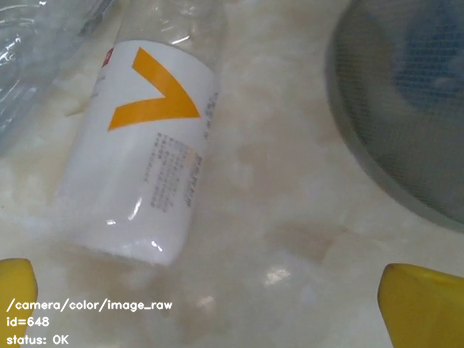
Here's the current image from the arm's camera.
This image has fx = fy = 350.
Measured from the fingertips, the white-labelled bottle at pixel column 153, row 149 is 8cm away.
